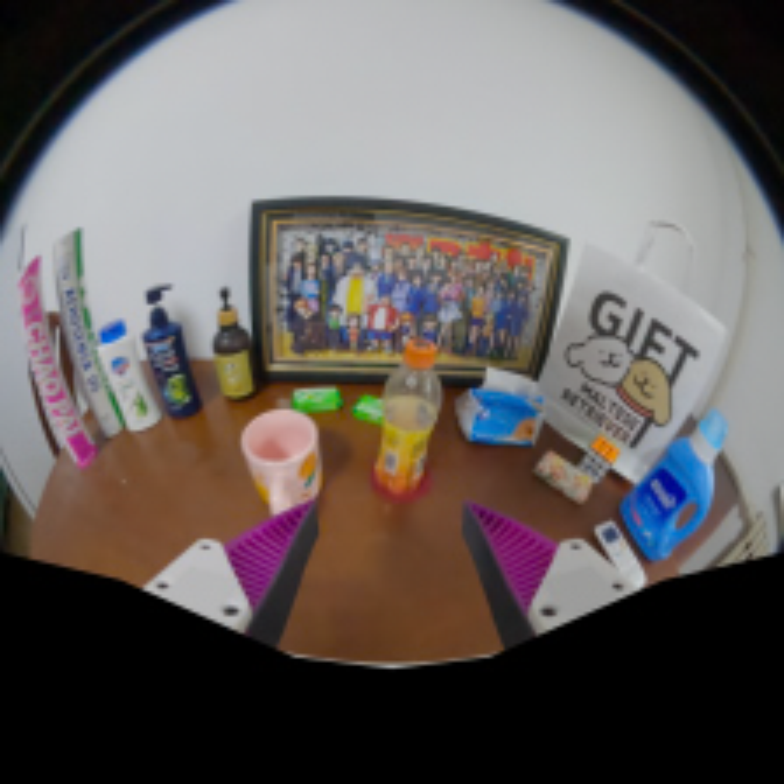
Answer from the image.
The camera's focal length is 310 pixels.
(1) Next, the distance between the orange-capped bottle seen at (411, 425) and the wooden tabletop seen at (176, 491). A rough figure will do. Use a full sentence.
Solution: The real-world distance between the orange-capped bottle and the wooden tabletop is approximately 36 cm.
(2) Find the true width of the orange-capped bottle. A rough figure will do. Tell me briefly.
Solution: Measured across, the orange-capped bottle comes to 5 cm.
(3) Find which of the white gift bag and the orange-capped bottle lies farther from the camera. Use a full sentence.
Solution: Comparing the white gift bag with the orange-capped bottle, the object at greater depth is the white gift bag.
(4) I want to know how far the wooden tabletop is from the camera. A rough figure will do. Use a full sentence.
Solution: Seen from the camera, the wooden tabletop lies at a depth of 34 cm.
